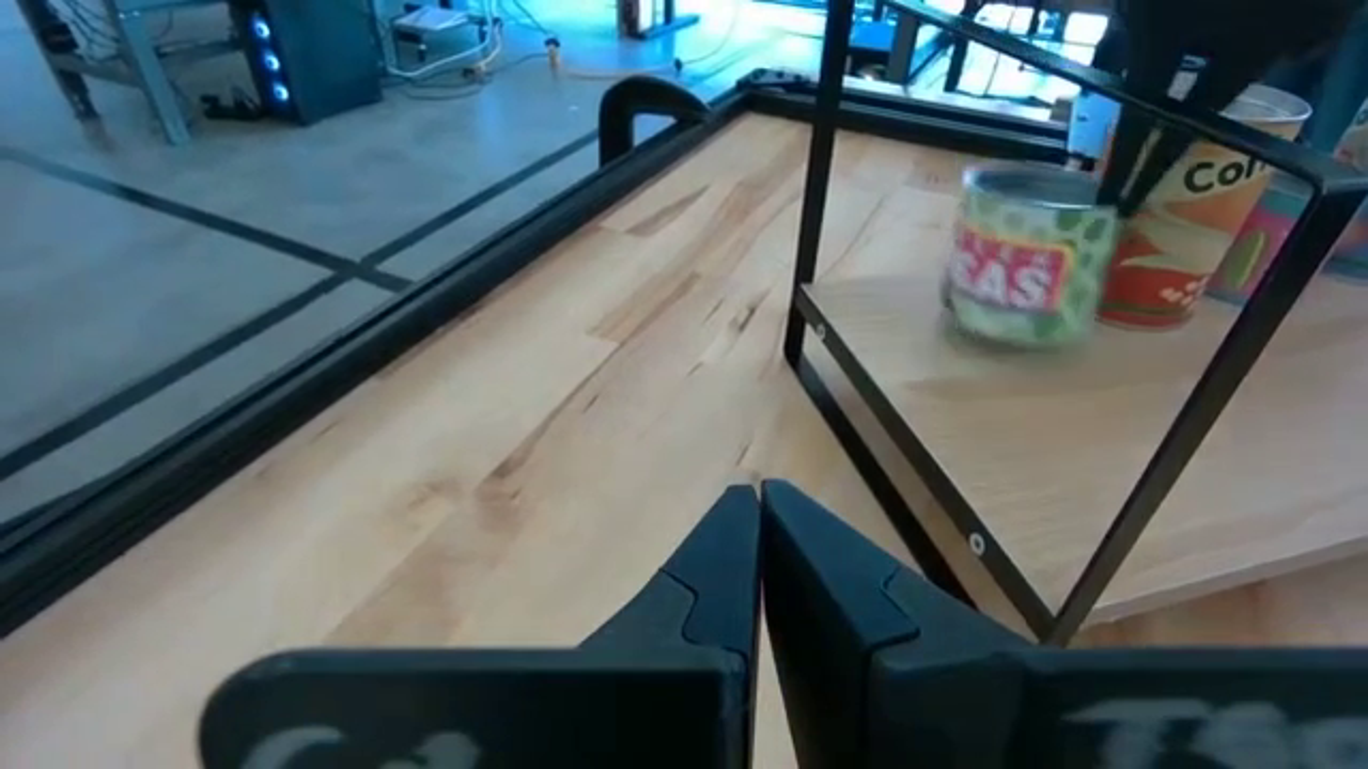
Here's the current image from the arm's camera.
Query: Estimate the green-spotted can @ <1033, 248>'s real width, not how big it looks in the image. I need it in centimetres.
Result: roughly 6.0 cm
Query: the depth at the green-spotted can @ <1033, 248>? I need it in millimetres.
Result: roughly 270 mm
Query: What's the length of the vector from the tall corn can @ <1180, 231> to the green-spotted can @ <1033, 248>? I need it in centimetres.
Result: roughly 8.1 cm
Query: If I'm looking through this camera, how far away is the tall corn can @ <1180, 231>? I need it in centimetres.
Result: roughly 29.5 cm
